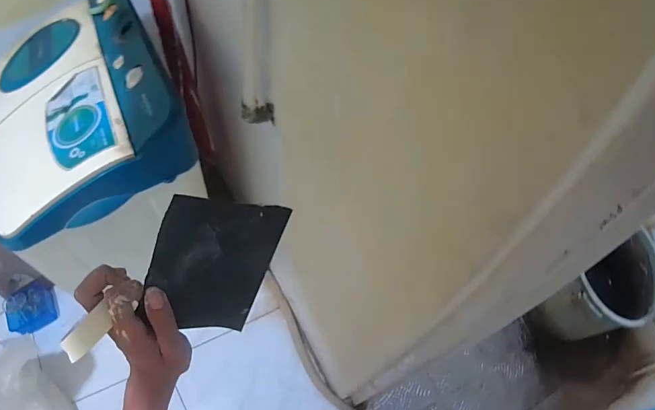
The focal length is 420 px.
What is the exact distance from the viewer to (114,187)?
69.4 cm

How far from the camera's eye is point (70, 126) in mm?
708

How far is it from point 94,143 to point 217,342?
80.5 cm

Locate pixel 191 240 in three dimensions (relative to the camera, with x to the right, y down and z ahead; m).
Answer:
(-0.108, 0.027, 0.319)

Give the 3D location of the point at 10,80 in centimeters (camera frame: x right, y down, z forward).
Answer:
(-82.0, -37.1, 83.2)

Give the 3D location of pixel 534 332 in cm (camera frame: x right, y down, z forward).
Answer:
(88.4, 50.1, 153.1)

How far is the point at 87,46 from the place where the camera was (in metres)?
0.848

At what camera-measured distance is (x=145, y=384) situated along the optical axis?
323mm

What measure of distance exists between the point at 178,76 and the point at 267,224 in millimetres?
812

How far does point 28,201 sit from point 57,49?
0.475m

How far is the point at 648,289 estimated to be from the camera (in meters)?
1.230

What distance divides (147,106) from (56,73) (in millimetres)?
353

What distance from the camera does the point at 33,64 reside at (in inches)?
33.17

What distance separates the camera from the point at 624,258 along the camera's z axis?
1.384 m

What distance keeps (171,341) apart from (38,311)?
4.321 ft

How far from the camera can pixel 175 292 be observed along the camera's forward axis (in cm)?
32.9

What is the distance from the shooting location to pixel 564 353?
1476mm
